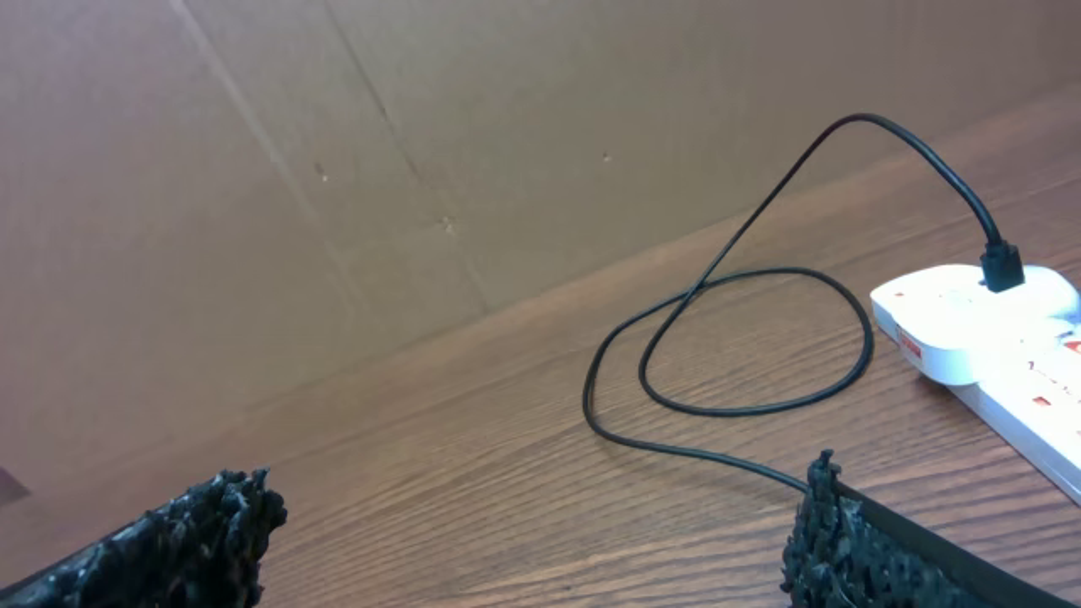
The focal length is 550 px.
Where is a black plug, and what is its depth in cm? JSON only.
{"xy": [1004, 272], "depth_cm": 25.5}
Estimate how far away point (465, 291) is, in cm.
66.1
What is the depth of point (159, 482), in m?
0.667
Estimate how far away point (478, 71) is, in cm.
55.3
